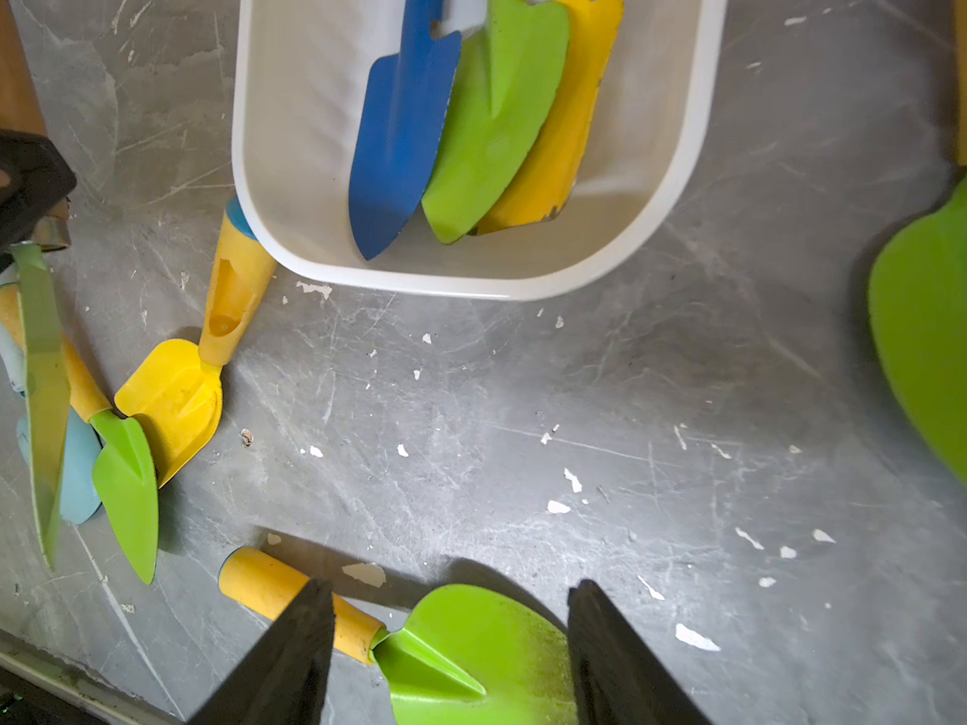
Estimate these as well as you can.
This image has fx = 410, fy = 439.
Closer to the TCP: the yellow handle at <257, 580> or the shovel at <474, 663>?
shovel
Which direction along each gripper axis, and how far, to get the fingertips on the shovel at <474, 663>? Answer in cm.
1.5 to the right, then 10.2 down, then 4.5 forward
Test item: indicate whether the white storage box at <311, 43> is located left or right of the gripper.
left
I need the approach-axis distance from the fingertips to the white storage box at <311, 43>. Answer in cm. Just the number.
16.0
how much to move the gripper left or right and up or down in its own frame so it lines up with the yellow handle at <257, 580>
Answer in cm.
9.7 to the left, then 10.5 down
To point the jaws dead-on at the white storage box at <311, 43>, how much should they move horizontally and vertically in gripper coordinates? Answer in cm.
5.8 to the left, then 12.6 up
